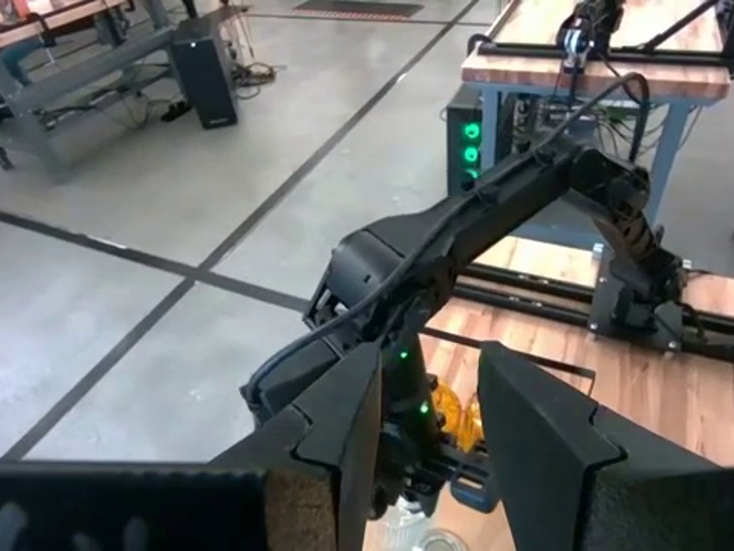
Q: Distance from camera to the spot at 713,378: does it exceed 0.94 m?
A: no
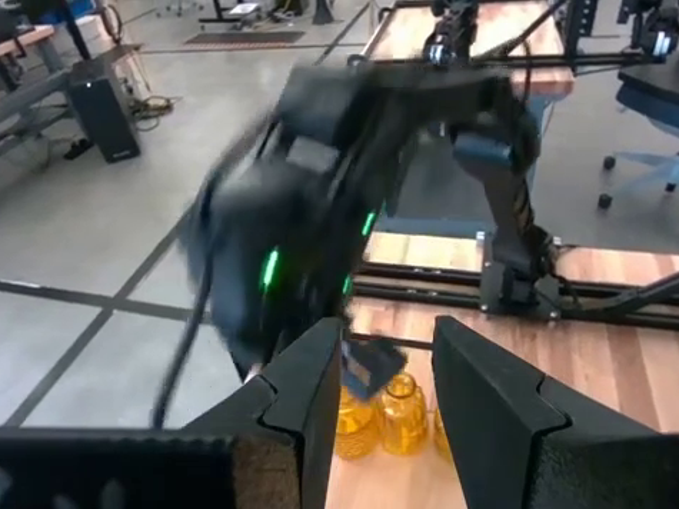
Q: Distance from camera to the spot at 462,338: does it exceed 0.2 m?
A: no
